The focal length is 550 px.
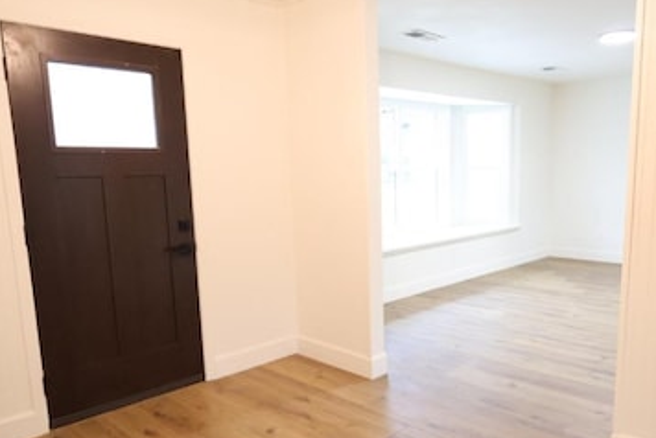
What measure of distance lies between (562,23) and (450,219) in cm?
335

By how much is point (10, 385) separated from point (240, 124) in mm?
2050

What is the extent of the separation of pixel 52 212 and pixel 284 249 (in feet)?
5.14

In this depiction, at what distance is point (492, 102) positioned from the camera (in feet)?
22.7

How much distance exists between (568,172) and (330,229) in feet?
17.7

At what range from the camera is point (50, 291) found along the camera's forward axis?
3.06 metres

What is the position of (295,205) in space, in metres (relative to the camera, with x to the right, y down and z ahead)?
(-0.22, -0.09, 4.08)

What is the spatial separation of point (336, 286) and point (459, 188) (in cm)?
405

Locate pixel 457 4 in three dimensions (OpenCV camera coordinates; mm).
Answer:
(928, -1500, 3947)

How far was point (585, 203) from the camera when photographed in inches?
303

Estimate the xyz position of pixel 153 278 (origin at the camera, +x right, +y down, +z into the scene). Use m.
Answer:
(-1.06, 0.38, 3.45)

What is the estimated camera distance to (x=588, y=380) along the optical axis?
134 inches

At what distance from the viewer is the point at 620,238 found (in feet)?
24.1

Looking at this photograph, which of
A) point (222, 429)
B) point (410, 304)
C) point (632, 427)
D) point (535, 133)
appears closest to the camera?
point (632, 427)

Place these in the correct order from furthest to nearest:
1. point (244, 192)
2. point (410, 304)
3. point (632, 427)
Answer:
point (410, 304), point (244, 192), point (632, 427)

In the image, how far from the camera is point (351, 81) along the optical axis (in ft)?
11.7

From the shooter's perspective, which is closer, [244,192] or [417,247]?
[244,192]

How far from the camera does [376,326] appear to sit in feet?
12.0

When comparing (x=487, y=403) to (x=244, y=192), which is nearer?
(x=487, y=403)

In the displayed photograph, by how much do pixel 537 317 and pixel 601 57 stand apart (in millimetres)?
3000

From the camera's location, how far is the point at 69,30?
312 cm

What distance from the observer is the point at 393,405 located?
126 inches

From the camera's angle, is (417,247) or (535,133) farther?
(535,133)
